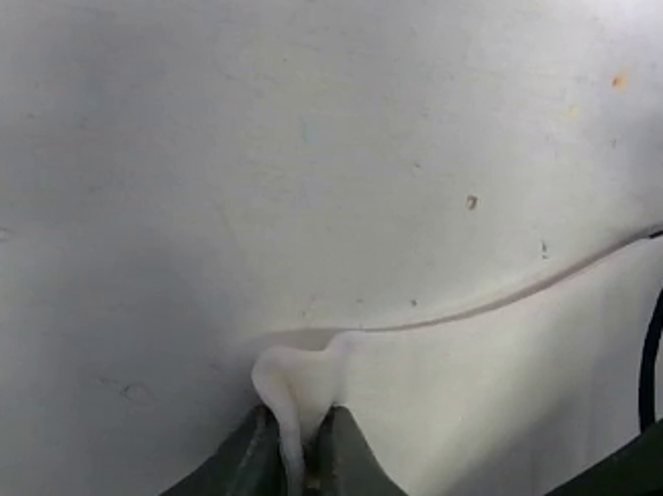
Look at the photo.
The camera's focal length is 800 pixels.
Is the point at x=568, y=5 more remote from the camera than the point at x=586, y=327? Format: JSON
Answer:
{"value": false}
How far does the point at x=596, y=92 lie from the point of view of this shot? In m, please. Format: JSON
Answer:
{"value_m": 0.170}
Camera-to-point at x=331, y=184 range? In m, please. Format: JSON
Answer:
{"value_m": 0.143}
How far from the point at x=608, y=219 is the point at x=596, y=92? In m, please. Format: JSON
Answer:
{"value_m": 0.030}
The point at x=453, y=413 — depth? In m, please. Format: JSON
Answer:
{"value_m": 0.175}
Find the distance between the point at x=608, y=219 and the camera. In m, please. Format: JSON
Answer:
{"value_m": 0.184}
